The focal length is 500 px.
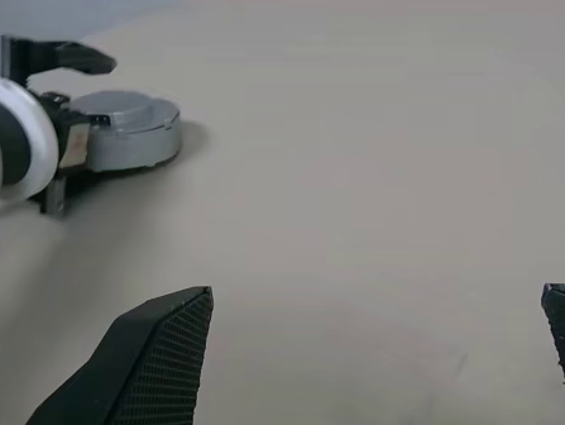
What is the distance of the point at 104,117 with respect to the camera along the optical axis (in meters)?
0.329

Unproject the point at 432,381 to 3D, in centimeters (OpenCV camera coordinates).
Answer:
(5.5, 6.1, 17.4)

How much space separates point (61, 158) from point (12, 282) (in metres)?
0.077

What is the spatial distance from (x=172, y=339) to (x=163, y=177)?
28.5 cm

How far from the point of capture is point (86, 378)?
6.6 centimetres

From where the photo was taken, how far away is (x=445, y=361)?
18.0cm

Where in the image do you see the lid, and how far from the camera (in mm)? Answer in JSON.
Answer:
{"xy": [129, 120], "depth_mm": 337}

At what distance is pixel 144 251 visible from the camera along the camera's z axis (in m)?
0.296

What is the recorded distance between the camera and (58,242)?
12.51 inches

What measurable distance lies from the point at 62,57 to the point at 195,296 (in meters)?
0.270

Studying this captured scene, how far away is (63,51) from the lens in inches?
12.36

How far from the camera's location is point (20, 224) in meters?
0.340

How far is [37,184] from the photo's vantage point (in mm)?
282

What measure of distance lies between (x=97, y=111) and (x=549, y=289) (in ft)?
0.991

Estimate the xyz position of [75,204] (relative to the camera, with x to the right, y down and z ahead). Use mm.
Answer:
(-140, -5, 349)
